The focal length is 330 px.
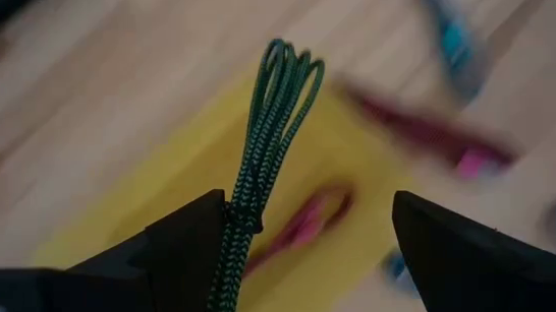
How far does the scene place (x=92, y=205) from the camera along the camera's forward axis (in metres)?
0.23

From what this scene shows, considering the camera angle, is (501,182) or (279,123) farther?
(501,182)

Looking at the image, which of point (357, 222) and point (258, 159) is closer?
point (258, 159)

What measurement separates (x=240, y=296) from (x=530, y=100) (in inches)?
11.19

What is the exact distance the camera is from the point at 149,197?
0.23 metres

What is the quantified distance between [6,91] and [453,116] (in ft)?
1.07

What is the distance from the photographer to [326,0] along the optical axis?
25.2cm

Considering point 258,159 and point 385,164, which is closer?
point 258,159

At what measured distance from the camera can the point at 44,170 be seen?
0.22 metres

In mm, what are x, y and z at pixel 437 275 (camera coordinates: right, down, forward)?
(40, 30, 81)

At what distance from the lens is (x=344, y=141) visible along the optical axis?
249 millimetres

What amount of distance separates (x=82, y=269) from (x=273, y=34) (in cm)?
22.0

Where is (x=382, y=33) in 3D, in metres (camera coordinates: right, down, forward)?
(0.083, -0.097, 0.257)

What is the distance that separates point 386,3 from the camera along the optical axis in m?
0.26

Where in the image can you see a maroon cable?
[307,223]

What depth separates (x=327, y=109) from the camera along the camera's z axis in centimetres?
24.8

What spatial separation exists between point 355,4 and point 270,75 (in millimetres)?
171

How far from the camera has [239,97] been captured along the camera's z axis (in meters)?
0.24
